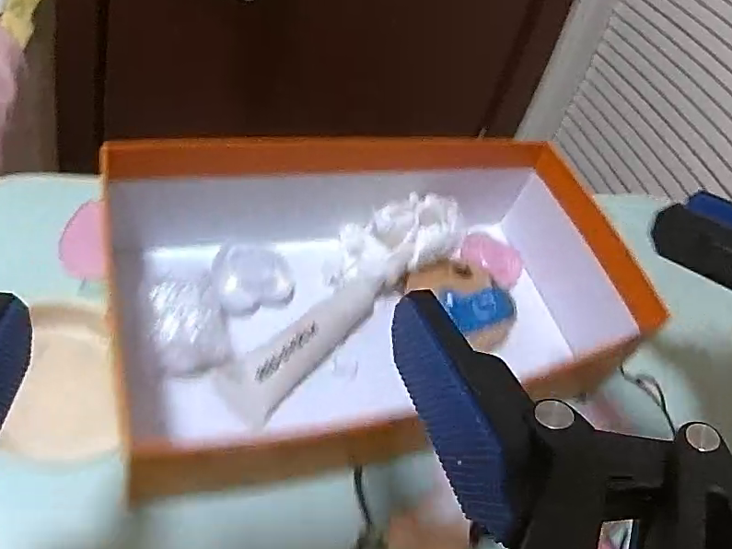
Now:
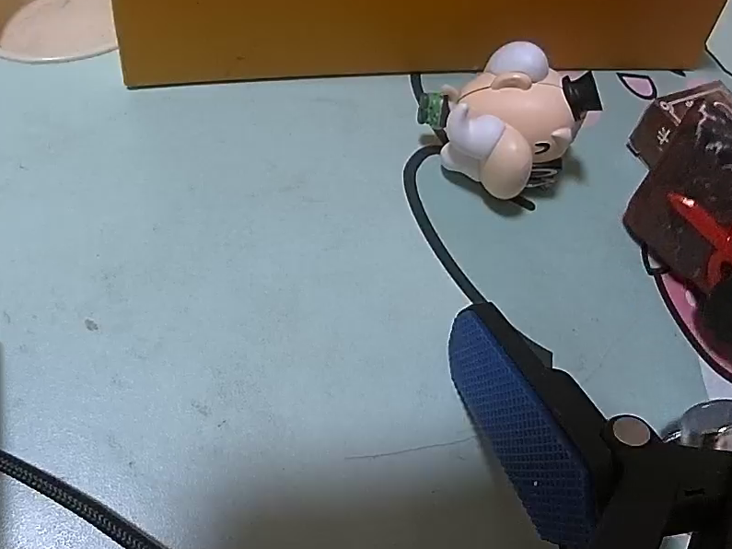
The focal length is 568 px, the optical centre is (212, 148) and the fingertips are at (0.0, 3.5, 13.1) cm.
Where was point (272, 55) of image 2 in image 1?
[244, 464]
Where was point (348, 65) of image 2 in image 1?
[304, 464]
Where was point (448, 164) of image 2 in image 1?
out of view
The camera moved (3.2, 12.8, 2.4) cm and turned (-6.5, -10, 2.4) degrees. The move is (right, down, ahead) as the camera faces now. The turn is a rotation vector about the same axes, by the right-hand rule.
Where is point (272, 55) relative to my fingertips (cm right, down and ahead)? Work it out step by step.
Match in image 1: (244, 464)
Lens distortion: too large to triangulate
Depth by eye ≈ 16.5 cm
Right of the camera = (x - centre x) × depth / focal length = (272 - 212) × 16.5 / 568 = 1.7 cm
Down from the camera = (y - centre y) × depth / focal length = (55 - 148) × 16.5 / 568 = -2.7 cm
Offset = (right, down, depth) - fingertips = (1.7, -2.7, 16.5) - (0.0, 3.5, 13.1) = (1.7, -6.2, 3.4) cm
Is that point where the fingertips would close? no
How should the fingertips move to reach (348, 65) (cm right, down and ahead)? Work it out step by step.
Match in image 1: (304, 464)
Lens distortion: too large to triangulate
Depth by eye ≈ 16.9 cm
Right of the camera = (x - centre x) × depth / focal length = (348 - 212) × 16.9 / 568 = 4.0 cm
Down from the camera = (y - centre y) × depth / focal length = (65 - 148) × 16.9 / 568 = -2.5 cm
Offset = (right, down, depth) - fingertips = (4.0, -2.5, 16.9) - (0.0, 3.5, 13.1) = (4.0, -6.0, 3.8) cm
Is that point where the fingertips would close? no
